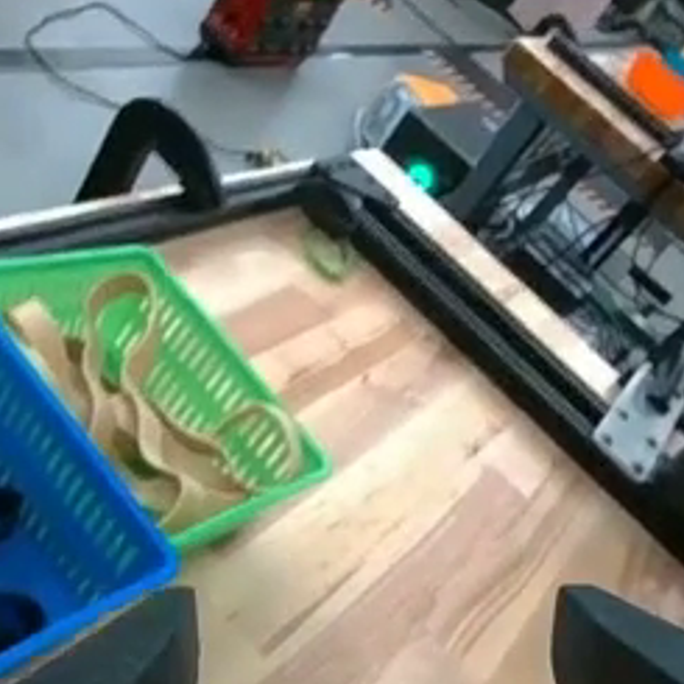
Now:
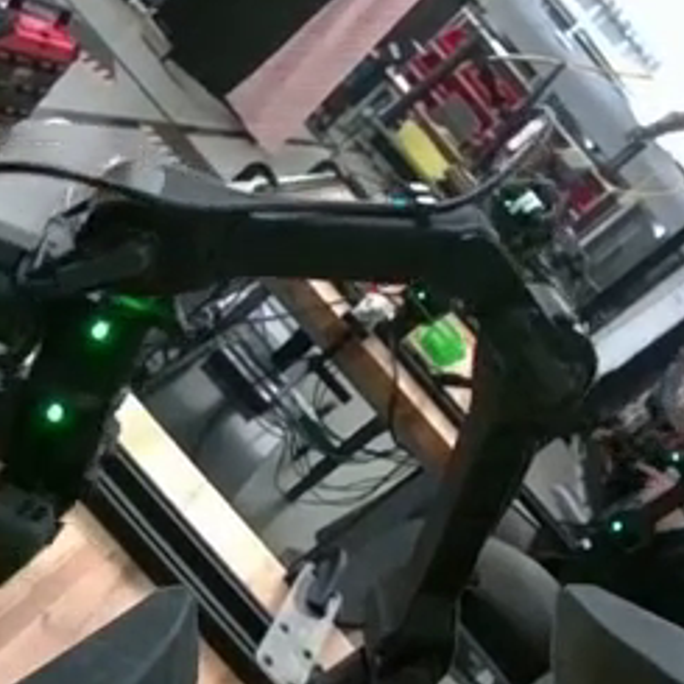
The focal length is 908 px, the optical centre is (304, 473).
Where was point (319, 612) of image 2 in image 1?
[661, 408]
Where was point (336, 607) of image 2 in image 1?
[680, 407]
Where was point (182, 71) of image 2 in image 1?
out of view
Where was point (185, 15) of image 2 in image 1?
out of view
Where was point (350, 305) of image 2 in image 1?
[667, 149]
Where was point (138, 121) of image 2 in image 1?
[420, 47]
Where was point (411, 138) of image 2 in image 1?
out of view
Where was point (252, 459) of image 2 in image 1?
hidden
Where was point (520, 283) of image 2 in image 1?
moved
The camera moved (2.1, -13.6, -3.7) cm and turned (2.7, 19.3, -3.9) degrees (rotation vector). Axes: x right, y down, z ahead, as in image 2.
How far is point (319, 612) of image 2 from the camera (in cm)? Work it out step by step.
Same point in image 1: (661, 408)
Lens distortion: small
With the camera's turn undone = (661, 408) rotated by (-2.7, -19.3, 3.9) degrees = (340, 467)
Shift in y = 467 - 612 = -145 px
Pixels from centre = 467 - 473 = -6 px
Depth = (focal length * move down - pixels from centre * move ahead) / shift = (908 * (-13.6) - (-6) * (-3.7)) / (-145) = (-12348.8 - 22.2) / (-145) = -12371 / (-145) = 85.3 cm
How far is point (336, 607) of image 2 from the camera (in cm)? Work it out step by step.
Same point in image 1: (680, 407)
Lens distortion: small
With the camera's turn undone = (680, 407) rotated by (-2.7, -19.3, 3.9) degrees = (356, 467)
Shift in y = 467 - 607 = -140 px
Pixels from centre = 467 - 473 = -6 px
Depth = (focal length * move down - pixels from centre * move ahead) / shift = (908 * (-13.6) - (-6) * (-3.7)) / (-140) = (-12348.8 - 22.2) / (-140) = -12371 / (-140) = 88.4 cm
